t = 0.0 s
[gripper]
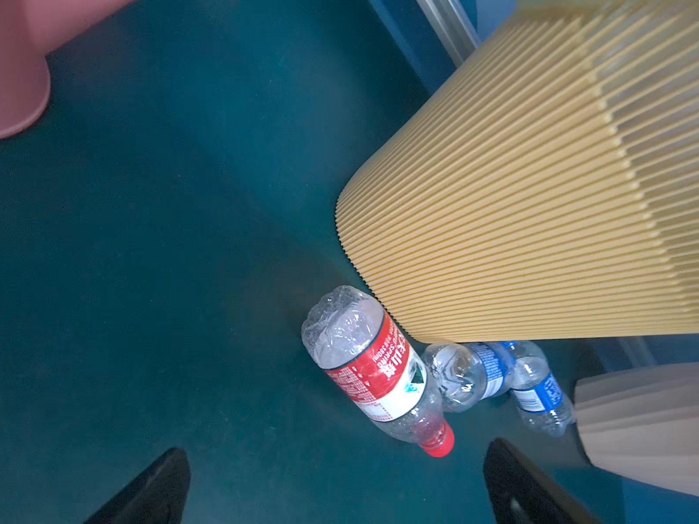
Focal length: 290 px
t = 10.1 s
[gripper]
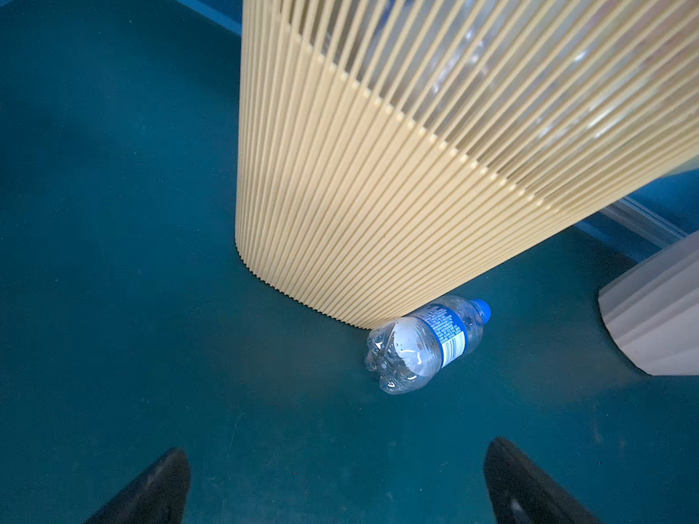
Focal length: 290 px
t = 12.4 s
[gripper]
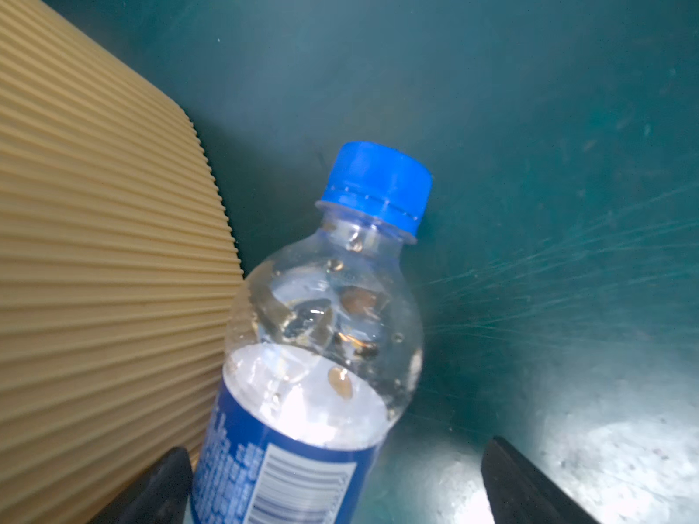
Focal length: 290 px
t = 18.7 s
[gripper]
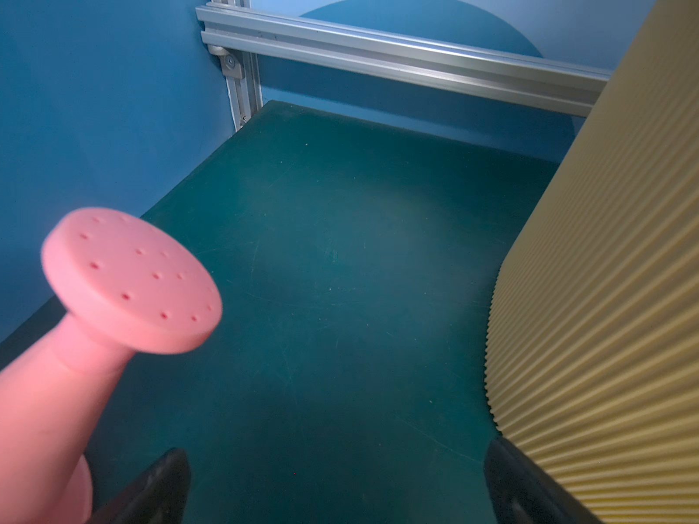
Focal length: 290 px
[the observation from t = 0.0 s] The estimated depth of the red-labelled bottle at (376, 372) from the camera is 7.7 in.
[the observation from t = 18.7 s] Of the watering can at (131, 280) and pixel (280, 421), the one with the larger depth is pixel (280, 421).
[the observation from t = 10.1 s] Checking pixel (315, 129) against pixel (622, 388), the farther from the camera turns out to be pixel (622, 388).
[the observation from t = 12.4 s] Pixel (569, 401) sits 4.0 in from the camera.
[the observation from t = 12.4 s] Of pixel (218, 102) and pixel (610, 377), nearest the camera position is pixel (610, 377).
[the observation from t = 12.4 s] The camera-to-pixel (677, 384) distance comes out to 3.7 in.
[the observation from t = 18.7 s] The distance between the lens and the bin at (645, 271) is 3.9 in.
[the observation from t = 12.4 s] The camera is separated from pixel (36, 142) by 3.1 in.
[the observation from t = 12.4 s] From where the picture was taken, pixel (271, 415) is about 2.8 in away.
